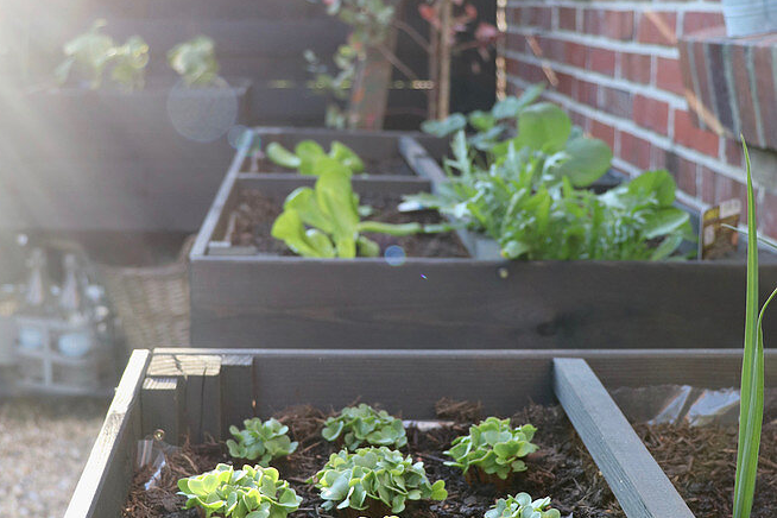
Q: Which is farther away in this picture, the grass blade located at (747,387) or the green leafy plant in bed located at (555,196)?
A: I think the green leafy plant in bed.
Q: How far off is the grass blade located at (747,387) from the green leafy plant in bed located at (555,196)?
A: Best guess: 0.63 meters.
